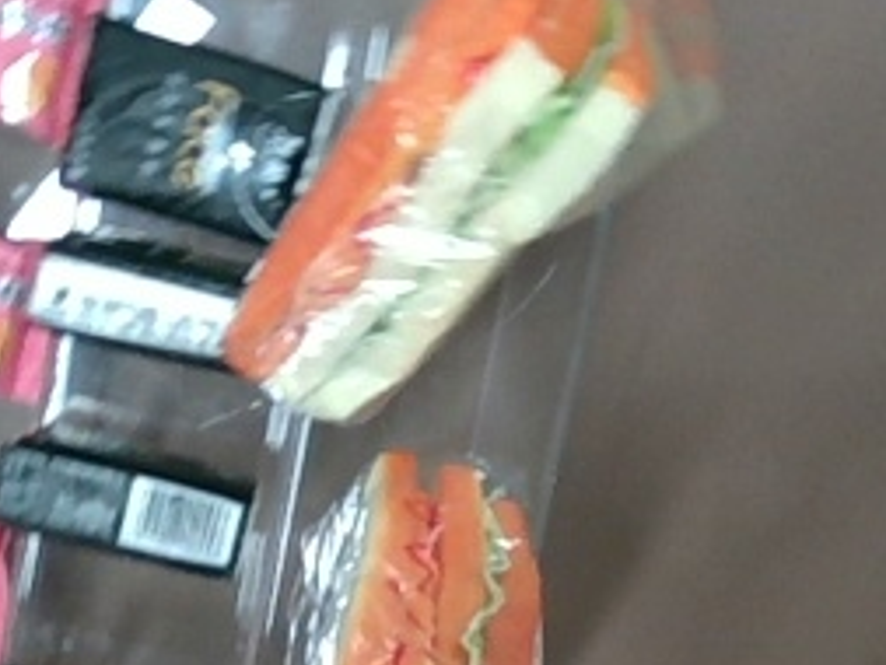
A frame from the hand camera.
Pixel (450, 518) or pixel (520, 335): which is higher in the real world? pixel (450, 518)
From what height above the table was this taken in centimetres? 53.3
